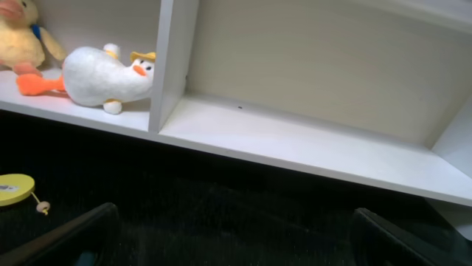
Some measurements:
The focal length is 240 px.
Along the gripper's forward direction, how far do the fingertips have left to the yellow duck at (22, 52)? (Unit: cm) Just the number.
29.4
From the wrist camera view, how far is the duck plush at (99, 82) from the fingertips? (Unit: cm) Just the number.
27.2
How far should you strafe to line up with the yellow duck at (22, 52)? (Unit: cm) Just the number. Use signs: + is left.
32.2
